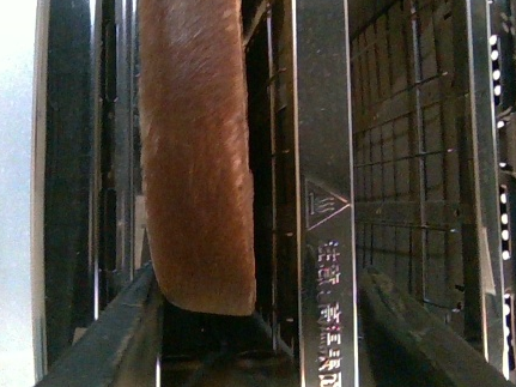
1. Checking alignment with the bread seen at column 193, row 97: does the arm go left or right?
That's left.
